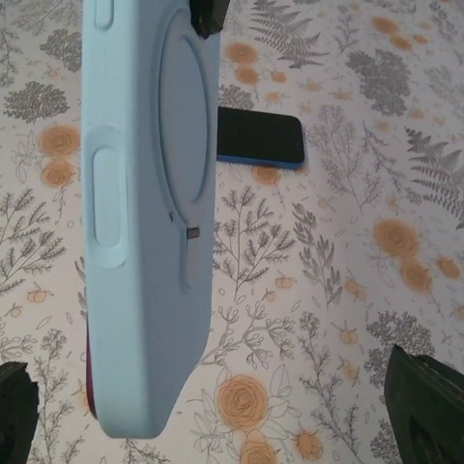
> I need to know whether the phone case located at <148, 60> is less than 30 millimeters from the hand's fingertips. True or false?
False
